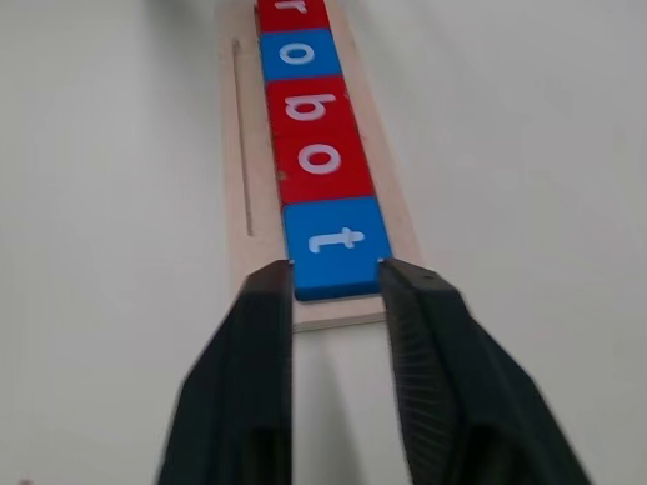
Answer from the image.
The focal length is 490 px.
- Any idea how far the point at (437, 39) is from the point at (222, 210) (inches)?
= 5.1
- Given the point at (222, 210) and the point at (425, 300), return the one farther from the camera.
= point at (222, 210)
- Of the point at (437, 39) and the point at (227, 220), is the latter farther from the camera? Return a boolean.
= false
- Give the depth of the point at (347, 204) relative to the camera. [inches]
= 6.5
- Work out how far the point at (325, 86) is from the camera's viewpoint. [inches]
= 7.6
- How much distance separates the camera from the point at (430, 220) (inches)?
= 6.9
